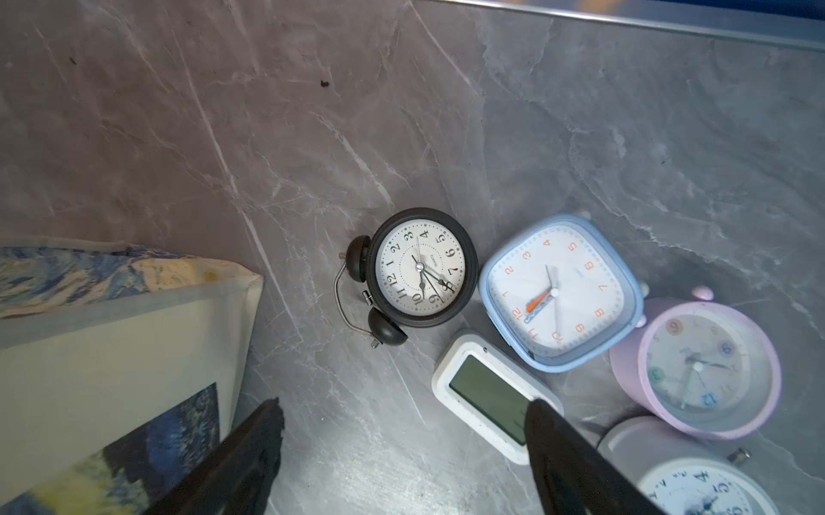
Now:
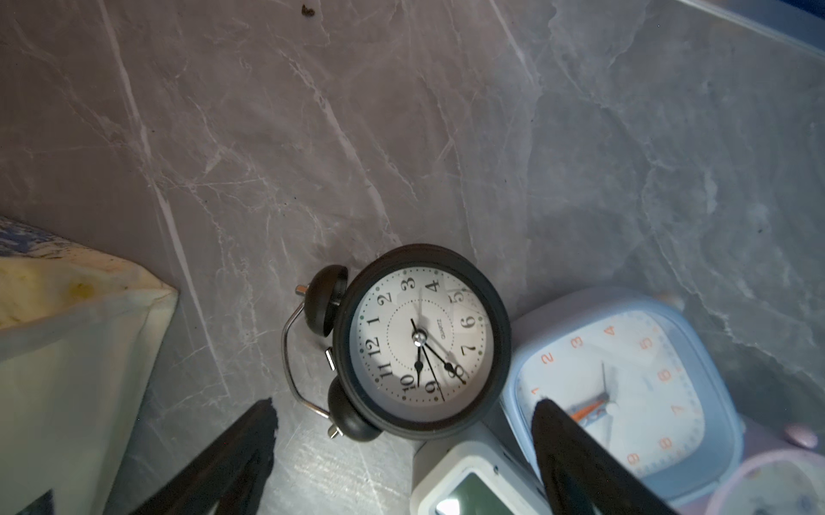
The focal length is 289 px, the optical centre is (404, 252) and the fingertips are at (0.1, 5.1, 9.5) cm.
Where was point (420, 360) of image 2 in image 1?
[422, 282]
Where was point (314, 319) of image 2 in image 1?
[352, 269]
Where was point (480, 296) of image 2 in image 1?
[454, 234]
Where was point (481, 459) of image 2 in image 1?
[474, 344]
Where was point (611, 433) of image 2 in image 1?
[561, 311]
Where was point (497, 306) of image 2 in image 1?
[464, 236]
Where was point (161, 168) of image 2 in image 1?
[245, 199]
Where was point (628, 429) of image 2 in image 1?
[572, 307]
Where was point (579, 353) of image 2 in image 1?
[529, 262]
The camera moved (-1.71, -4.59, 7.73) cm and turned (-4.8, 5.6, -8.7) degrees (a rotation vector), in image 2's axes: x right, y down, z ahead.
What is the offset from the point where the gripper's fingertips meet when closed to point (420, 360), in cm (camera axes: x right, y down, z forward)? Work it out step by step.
In image 1: (422, 282)
Lens distortion: small
With the camera's turn undone = (422, 282) rotated by (4.8, -5.6, 8.7) degrees = (391, 258)
Shift in y = 258 - 360 = -102 px
Pixels from centre = 258 - 252 = 6 px
Depth = (focal length × move down - pixels from centre × move ahead) / shift = (289 × (-4.59) - 6 × 7.73) / (-102) = (-1326.51 - 46.38) / (-102) = -1372.89 / (-102) = 13.5 cm
Right of the camera ≈ 0.7 cm
Down from the camera ≈ 4.7 cm
Offset = (right, down, depth) - fingertips = (0.7, 4.7, 13.5) - (0.1, 5.1, 9.5) = (0.6, -0.4, 4.0) cm
Is that point where the fingertips would close? no
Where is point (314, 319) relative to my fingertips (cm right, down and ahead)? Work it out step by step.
In image 1: (352, 269)
Lens distortion: small
With the camera's turn undone = (352, 269) rotated by (4.8, -5.6, 8.7) degrees = (322, 235)
Shift in y = 235 - 319 = -84 px
Pixels from centre = 235 - 252 = -17 px
Depth = (focal length × move down - pixels from centre × move ahead) / shift = (289 × (-4.59) - (-17) × 7.73) / (-84) = (-1326.51 - (-131.41)) / (-84) = -1195.1 / (-84) = 14.2 cm
Right of the camera ≈ -4.5 cm
Down from the camera ≈ 3.1 cm
Offset = (right, down, depth) - fingertips = (-4.5, 3.1, 14.2) - (0.1, 5.1, 9.5) = (-4.6, -2.0, 4.7) cm
Is that point where the fingertips would close? no
